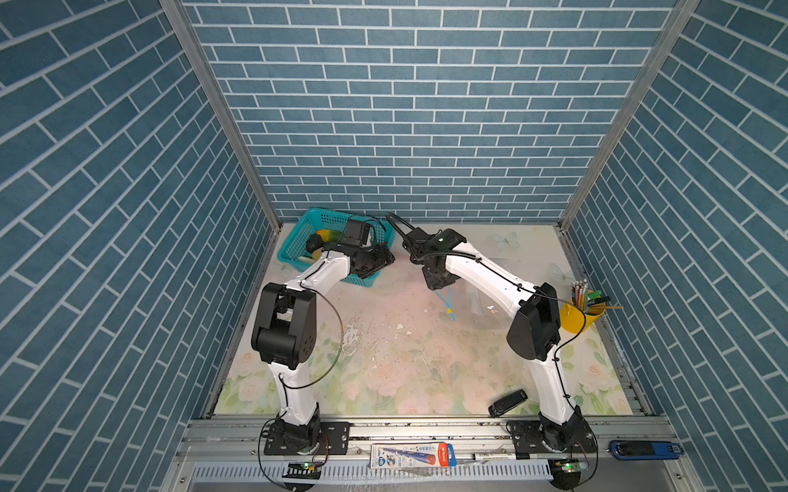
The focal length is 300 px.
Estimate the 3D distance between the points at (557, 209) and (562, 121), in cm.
39.1
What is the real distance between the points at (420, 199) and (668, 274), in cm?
78.6
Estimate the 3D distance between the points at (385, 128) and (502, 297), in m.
0.66
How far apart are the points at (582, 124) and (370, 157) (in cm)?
69.0
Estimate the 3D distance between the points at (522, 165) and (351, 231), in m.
0.66
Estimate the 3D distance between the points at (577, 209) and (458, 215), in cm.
46.1
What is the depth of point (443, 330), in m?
0.94
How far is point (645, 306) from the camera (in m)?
0.85
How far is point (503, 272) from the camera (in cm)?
58.7
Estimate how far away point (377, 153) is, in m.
1.02
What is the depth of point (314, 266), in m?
0.62
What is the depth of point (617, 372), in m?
0.89
